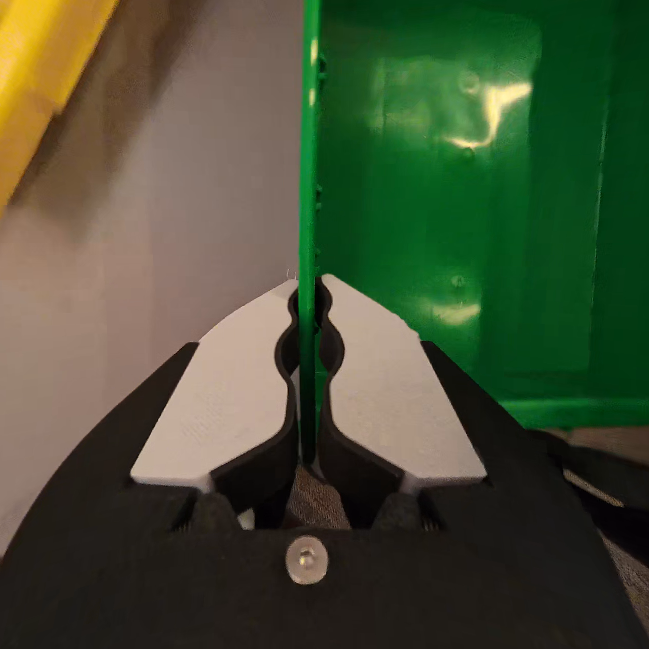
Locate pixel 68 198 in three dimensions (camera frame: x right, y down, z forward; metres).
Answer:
(-0.138, -0.068, 0.184)

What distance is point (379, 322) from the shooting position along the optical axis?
0.10 m

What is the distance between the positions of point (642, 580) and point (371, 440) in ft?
5.46

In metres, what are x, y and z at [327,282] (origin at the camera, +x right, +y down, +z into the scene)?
(0.000, -0.015, 0.119)

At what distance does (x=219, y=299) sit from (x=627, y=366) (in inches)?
9.04

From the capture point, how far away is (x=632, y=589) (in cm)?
118.4

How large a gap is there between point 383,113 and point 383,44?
0.04 m

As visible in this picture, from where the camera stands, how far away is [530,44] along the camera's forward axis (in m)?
0.20

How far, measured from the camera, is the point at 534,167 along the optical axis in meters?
0.21

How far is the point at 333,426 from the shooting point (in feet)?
0.24

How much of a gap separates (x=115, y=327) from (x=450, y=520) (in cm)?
19.5

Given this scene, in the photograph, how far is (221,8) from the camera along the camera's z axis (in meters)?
0.19

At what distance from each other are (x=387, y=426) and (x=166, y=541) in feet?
0.14

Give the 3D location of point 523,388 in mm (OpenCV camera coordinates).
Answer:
(115, 36, 216)

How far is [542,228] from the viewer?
0.21 meters

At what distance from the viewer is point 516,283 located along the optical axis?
8.46 inches

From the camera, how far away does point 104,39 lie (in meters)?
0.18

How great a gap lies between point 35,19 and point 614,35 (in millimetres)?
289
